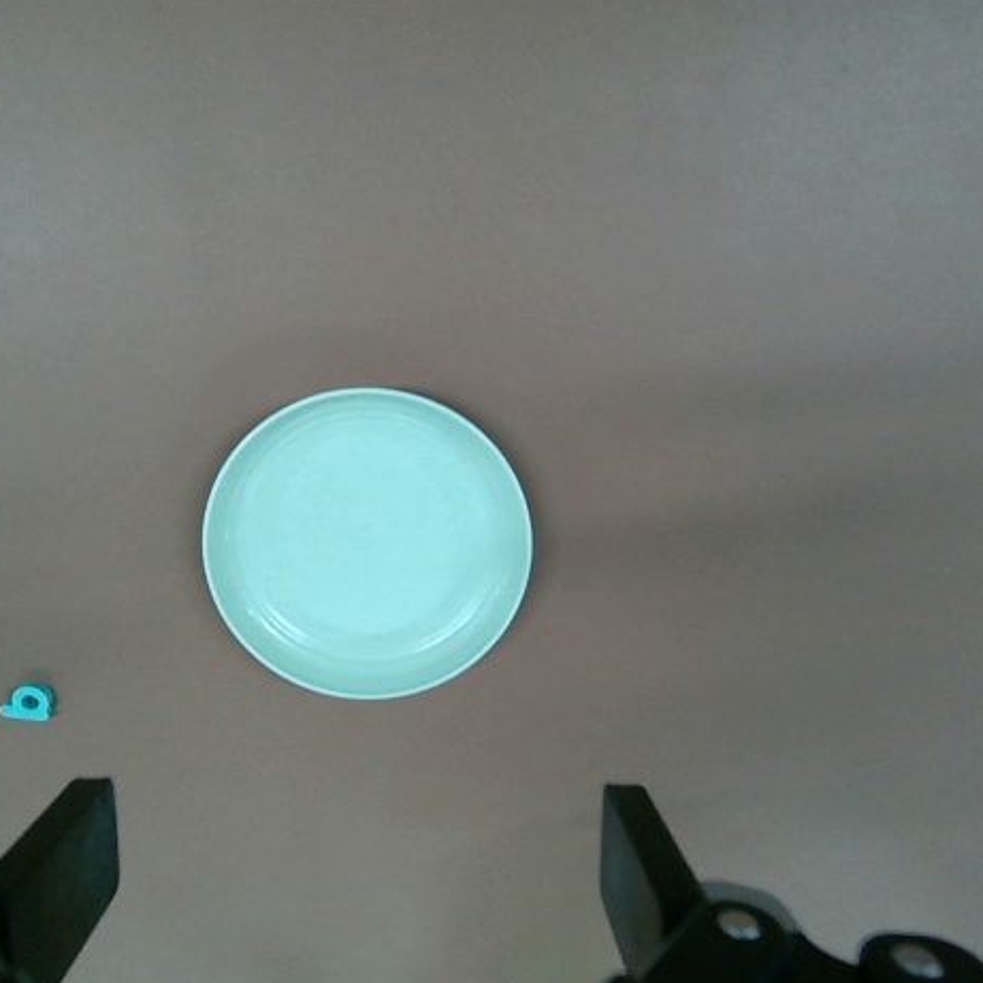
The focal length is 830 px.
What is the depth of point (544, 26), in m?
0.444
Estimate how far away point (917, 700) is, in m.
0.561
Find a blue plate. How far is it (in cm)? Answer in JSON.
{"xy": [369, 542], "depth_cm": 52.0}
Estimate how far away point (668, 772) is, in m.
0.574
